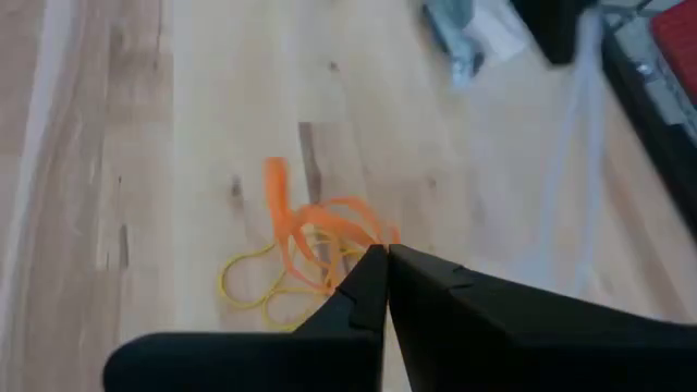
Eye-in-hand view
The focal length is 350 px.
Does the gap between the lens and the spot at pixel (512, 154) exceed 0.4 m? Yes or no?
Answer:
no
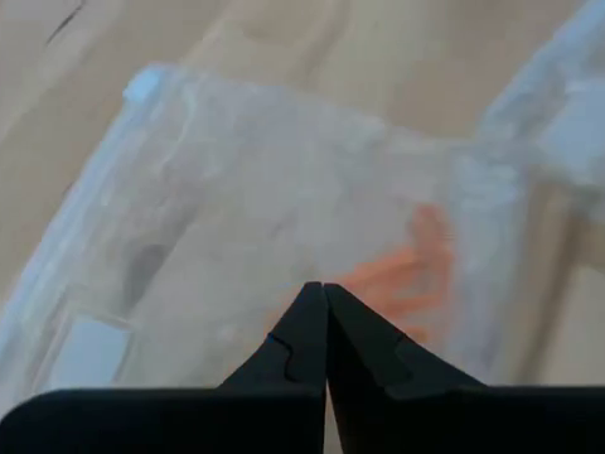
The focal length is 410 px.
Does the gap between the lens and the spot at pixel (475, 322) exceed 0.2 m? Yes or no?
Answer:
no
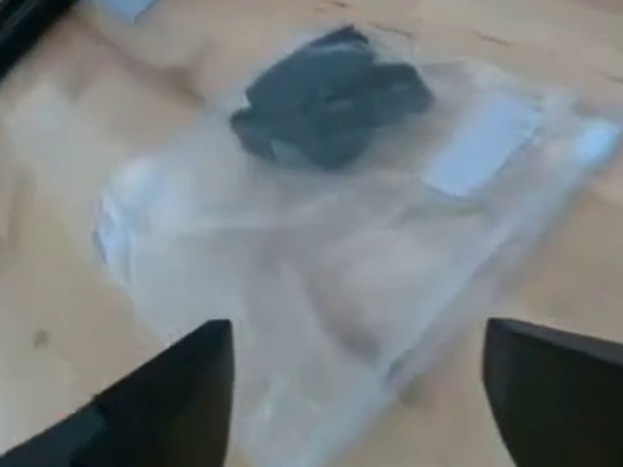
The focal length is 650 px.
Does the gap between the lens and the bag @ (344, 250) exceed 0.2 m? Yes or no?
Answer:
yes
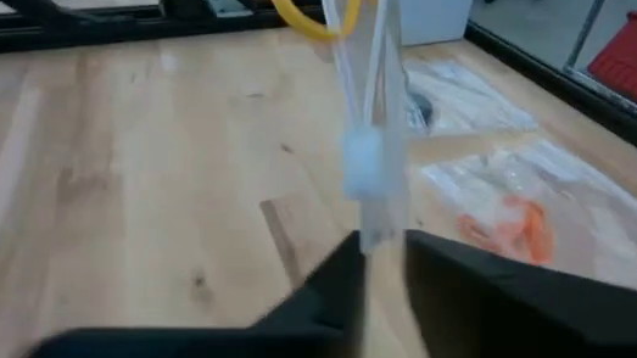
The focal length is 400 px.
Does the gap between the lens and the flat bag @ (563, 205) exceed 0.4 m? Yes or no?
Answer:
no
